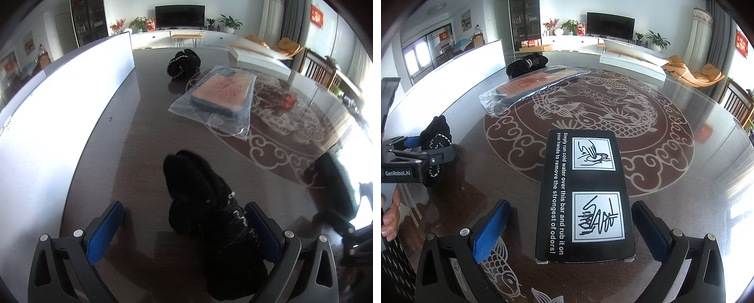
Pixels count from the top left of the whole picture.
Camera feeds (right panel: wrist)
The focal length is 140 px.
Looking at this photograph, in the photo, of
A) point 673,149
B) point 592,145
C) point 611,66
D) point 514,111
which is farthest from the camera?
point 611,66

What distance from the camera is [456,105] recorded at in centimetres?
23.0

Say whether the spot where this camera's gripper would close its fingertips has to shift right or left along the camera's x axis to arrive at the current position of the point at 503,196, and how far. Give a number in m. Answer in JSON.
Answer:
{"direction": "left", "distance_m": 0.061}

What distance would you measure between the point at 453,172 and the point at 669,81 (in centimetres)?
54.9

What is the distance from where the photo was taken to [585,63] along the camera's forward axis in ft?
1.096

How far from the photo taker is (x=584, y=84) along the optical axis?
246 mm

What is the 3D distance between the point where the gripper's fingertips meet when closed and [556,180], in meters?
0.047

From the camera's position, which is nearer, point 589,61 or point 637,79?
point 637,79

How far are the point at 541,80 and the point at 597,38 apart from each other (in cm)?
264.3

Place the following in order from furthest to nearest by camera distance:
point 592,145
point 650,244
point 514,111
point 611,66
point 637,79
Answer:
point 611,66
point 637,79
point 514,111
point 592,145
point 650,244

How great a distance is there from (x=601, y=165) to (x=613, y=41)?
0.440m

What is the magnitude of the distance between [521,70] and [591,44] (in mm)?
2620

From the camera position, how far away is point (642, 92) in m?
0.239

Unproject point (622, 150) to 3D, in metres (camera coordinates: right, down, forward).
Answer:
(0.058, -0.010, 0.149)

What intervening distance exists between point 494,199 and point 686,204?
19.2 centimetres

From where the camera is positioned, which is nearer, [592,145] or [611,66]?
[592,145]

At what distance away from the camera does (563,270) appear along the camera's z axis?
8.3 centimetres

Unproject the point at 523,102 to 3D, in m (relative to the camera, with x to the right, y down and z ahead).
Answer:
(-0.073, -0.091, 0.206)

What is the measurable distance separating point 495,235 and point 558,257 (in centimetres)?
4.7

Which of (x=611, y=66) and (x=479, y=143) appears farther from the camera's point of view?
(x=611, y=66)

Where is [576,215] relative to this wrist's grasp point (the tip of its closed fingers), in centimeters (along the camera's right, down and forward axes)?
(0.3, -0.5, -5.2)

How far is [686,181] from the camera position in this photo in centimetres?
12.5

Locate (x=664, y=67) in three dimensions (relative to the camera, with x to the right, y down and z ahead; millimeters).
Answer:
(1290, -1266, 1338)

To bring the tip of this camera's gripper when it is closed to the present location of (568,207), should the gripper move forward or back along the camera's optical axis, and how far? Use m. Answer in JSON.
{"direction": "back", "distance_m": 0.049}

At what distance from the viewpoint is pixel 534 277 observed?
79mm

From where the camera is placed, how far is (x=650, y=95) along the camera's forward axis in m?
0.233

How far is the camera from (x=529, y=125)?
173 mm
